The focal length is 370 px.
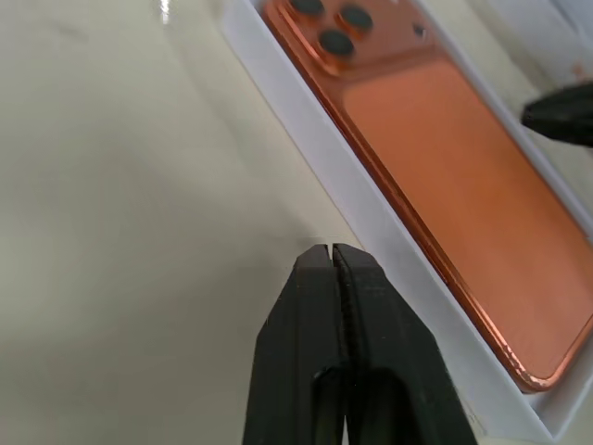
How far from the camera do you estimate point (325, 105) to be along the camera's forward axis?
11.3cm

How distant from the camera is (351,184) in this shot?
0.374ft

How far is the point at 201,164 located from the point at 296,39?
51mm

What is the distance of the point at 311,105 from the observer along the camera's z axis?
0.112m

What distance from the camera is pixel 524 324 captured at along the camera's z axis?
0.356 feet

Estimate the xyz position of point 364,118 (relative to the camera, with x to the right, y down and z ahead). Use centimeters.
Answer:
(2.1, -3.3, 11.4)

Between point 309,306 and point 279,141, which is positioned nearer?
point 309,306

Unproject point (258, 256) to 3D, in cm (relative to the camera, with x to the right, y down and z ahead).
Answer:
(-1.1, 0.9, 10.4)

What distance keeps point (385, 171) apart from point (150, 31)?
8.9 cm

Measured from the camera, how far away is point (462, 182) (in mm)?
123

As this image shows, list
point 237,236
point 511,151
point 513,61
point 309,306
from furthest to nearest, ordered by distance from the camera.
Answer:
point 513,61 > point 511,151 > point 237,236 > point 309,306

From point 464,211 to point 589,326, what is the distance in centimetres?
5.8

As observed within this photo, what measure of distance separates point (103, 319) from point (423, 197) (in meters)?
0.094

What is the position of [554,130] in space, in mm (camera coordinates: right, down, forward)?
(105, -38, 147)

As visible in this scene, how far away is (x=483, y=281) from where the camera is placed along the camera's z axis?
10.8cm

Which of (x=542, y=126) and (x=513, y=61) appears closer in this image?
(x=542, y=126)

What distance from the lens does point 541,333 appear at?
0.360ft

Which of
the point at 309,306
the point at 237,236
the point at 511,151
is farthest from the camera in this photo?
the point at 511,151

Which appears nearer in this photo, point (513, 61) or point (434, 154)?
point (434, 154)

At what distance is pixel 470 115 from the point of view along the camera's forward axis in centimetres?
14.2

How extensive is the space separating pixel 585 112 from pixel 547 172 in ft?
0.085

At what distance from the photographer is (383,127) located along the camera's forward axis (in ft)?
0.381

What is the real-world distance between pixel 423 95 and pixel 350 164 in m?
0.046
